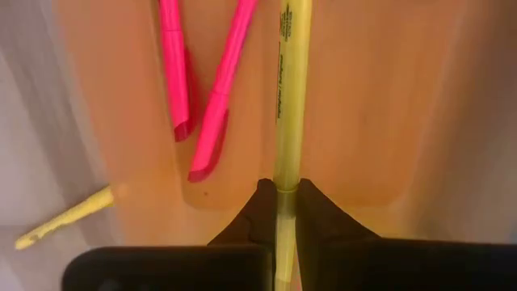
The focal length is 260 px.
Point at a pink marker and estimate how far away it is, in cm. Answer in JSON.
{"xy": [173, 44], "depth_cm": 13.9}
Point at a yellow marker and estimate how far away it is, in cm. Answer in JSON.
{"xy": [295, 11], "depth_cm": 8.0}
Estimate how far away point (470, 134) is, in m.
0.176
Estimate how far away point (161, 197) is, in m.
0.195
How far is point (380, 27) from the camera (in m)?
0.150
